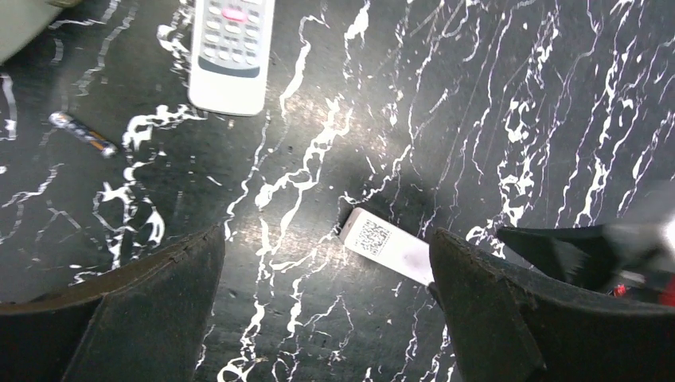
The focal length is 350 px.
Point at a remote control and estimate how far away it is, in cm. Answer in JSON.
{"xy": [232, 21], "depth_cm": 24.4}
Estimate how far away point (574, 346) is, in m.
0.062
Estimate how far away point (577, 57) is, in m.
0.349
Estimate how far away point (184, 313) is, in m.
0.109
